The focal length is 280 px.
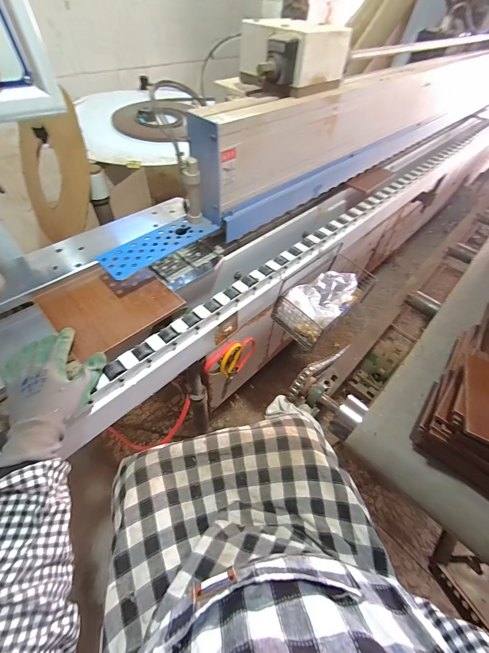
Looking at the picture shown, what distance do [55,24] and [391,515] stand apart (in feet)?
9.52

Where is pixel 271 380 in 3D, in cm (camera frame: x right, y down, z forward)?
(14.2, 28.7, 149.2)

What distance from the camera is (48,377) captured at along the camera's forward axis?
0.36 metres

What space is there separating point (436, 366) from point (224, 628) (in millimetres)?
771

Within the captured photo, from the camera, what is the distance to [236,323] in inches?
23.06

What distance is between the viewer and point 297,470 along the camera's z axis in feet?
1.74

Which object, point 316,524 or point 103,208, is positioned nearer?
point 316,524

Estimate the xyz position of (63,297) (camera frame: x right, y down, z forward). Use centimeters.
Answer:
(-32.4, -5.1, 49.8)

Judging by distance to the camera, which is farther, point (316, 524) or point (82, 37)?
point (82, 37)

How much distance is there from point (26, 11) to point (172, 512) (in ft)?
2.54

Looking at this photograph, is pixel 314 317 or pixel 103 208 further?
pixel 103 208

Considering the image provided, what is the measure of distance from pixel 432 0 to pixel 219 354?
2.31 meters

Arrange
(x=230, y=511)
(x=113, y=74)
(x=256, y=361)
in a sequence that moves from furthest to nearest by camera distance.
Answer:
(x=113, y=74) > (x=256, y=361) > (x=230, y=511)

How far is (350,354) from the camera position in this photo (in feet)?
2.73

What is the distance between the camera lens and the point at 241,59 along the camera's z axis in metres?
0.58

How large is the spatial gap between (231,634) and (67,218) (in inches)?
45.85

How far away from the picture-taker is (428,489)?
22.90 inches

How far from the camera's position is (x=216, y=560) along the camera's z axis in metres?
0.42

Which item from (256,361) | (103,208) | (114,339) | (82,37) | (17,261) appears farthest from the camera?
(82,37)

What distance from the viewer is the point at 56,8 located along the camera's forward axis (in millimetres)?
1465

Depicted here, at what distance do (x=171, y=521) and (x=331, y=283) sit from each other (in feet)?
2.11

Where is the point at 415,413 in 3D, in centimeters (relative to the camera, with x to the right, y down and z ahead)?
(40.5, 20.5, 65.9)

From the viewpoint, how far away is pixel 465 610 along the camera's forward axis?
0.75 m
